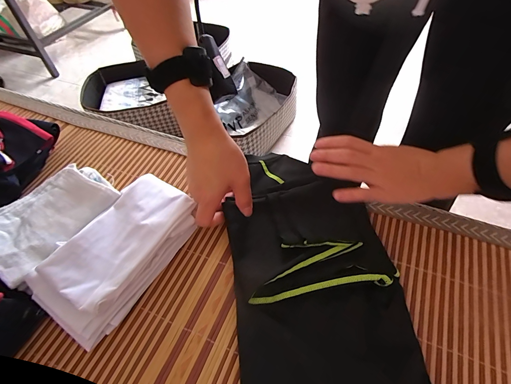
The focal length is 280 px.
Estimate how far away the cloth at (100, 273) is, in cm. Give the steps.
Edges: (54, 319), (185, 194)
Real span ~ 20.4 cm
Span in pixels = sqrt((185 - 54)**2 + (319 - 194)**2) = 181 px
Depth = focal length * real span / span in pixels = 280 * 20.4 / 181 = 31.6 cm
